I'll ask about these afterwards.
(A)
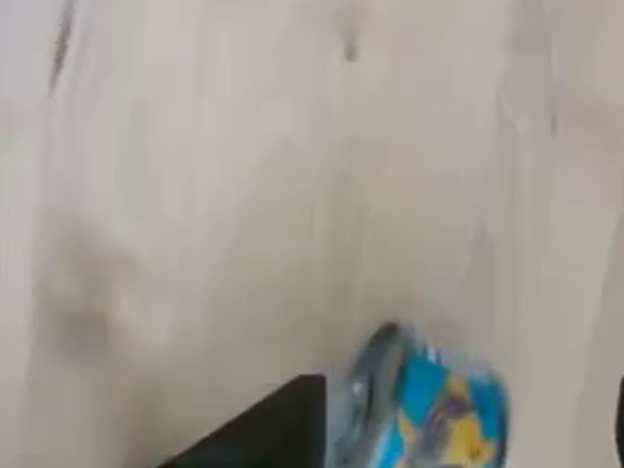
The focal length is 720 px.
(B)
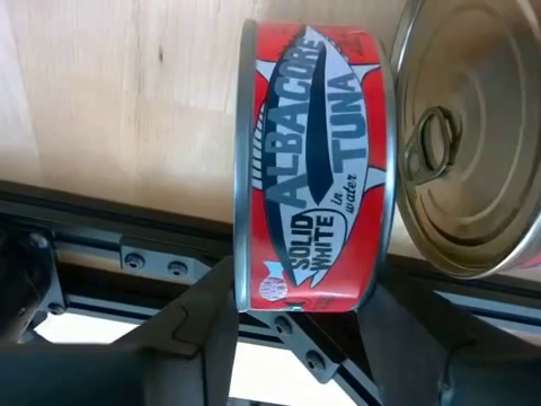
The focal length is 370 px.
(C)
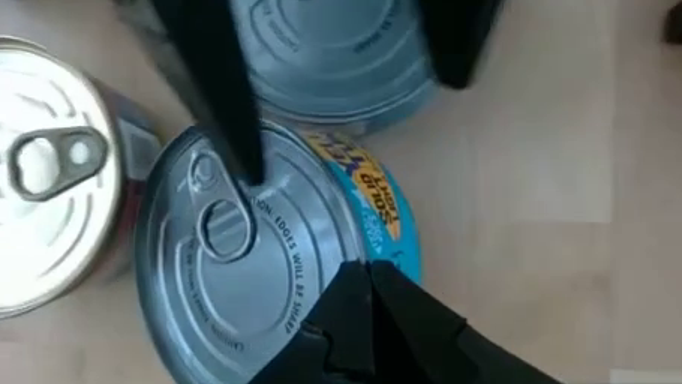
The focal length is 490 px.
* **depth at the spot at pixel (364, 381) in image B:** 14.1 cm.
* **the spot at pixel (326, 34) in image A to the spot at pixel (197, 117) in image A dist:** 4.9 cm.
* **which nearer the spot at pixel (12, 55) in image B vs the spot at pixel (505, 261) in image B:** The spot at pixel (505, 261) in image B.
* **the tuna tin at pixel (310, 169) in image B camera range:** 7.4 cm.
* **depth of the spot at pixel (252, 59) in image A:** 23.6 cm.
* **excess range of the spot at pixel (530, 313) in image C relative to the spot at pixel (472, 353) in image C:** 10.2 cm.
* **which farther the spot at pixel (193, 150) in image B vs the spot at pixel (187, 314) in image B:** The spot at pixel (193, 150) in image B.
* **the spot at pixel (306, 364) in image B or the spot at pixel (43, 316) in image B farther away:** The spot at pixel (43, 316) in image B.
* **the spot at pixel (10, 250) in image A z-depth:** 24.5 cm.
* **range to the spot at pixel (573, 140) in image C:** 17.2 cm.
